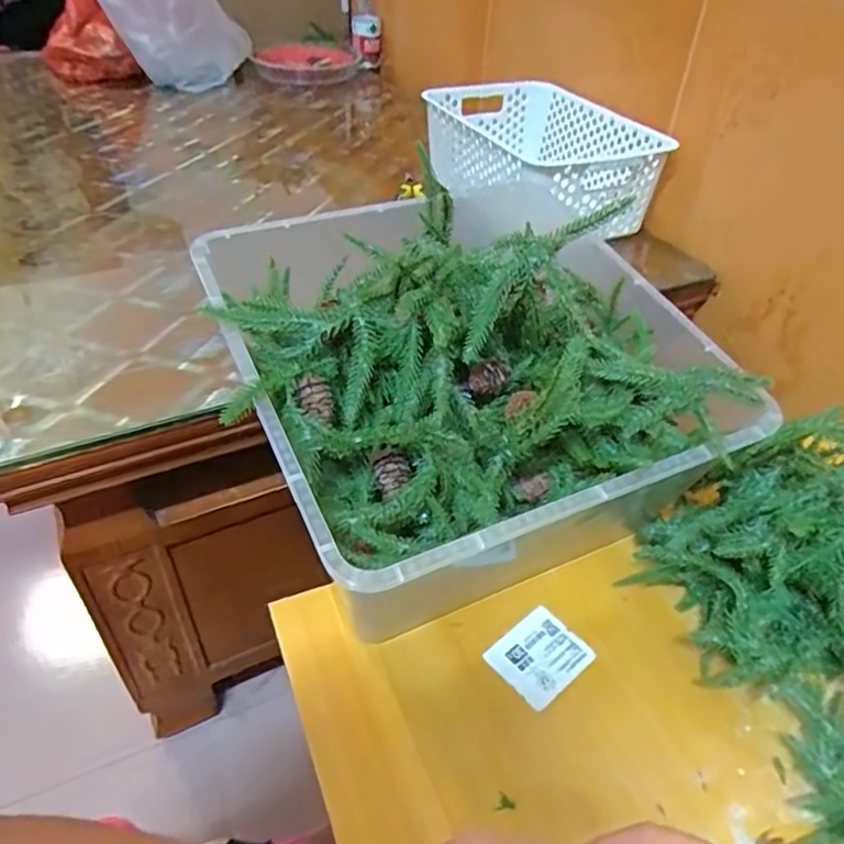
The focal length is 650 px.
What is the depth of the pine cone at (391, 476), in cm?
39.4
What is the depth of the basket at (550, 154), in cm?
85.5
